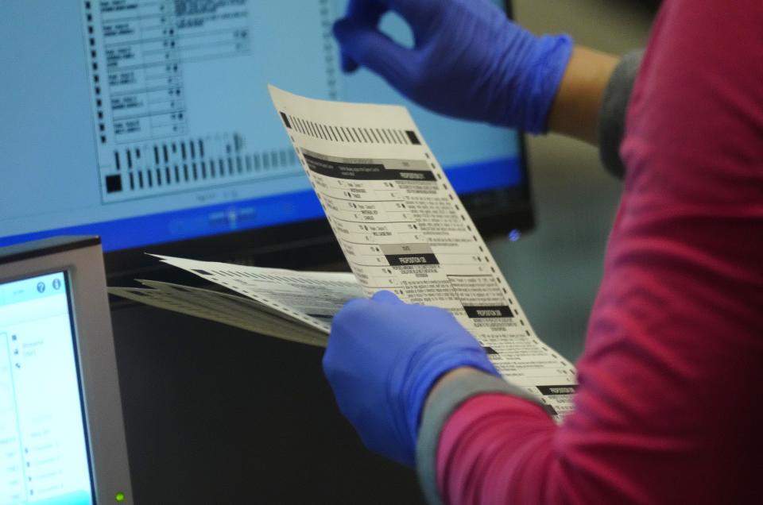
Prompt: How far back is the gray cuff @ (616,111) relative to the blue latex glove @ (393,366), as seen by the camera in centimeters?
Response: 19.1 centimeters

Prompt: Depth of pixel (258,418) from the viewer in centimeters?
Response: 108.6 centimeters

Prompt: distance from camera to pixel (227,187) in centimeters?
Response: 106.0 centimeters

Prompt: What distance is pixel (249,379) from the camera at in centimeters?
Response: 109.6 centimeters

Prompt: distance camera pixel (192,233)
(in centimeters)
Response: 104.6 centimeters

